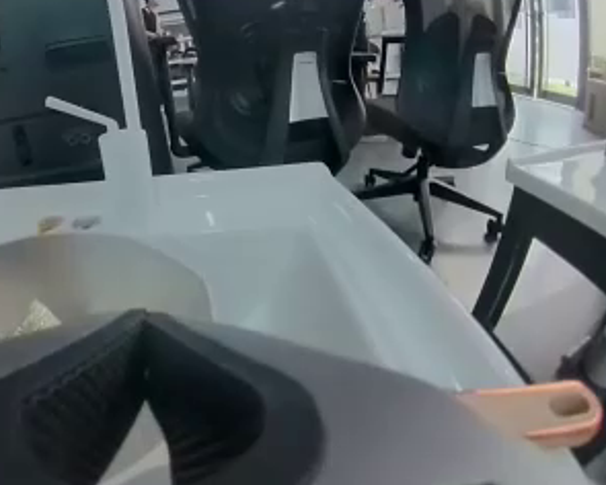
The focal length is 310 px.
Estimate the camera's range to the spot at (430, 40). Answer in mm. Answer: Roughly 851 mm.
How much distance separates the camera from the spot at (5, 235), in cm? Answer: 27 cm, roughly.
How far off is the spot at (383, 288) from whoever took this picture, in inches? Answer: Maybe 11 in.
